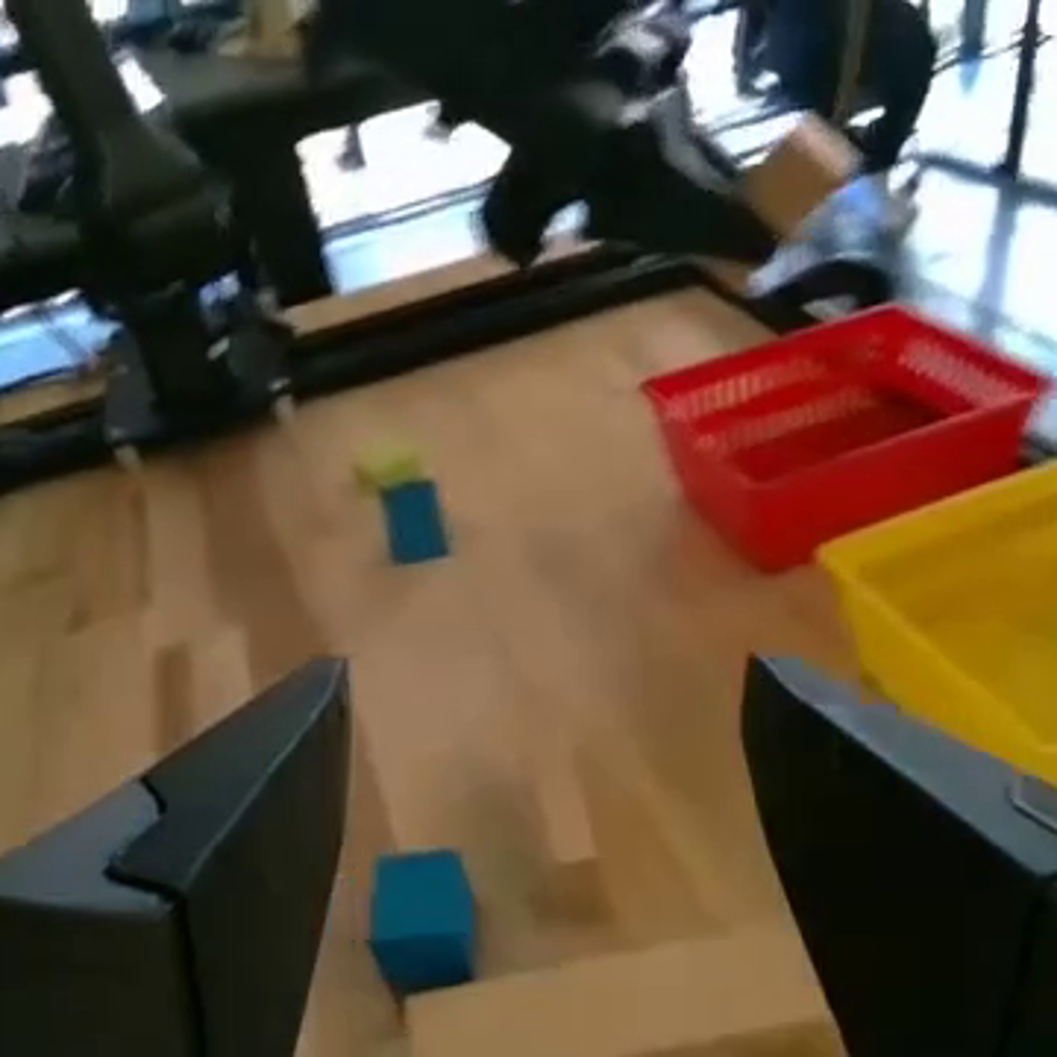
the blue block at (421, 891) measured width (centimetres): 3.1
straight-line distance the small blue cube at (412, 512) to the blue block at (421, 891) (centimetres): 22.8
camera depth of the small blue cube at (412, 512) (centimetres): 48.7
